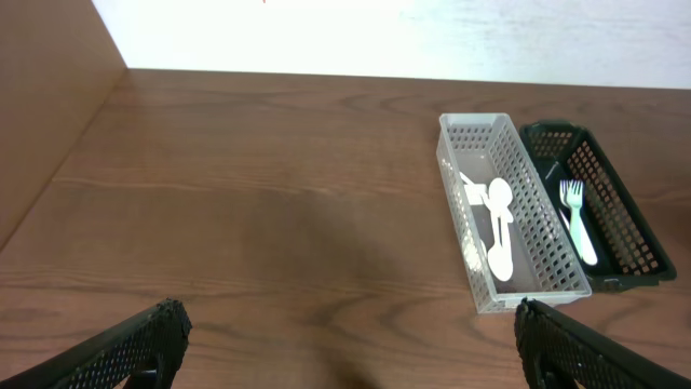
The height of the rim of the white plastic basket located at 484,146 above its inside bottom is 88 mm.
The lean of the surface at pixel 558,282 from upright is 3 deg.
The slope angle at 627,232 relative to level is 85 deg.
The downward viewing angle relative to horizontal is 53 deg.
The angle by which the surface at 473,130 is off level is 84 deg.
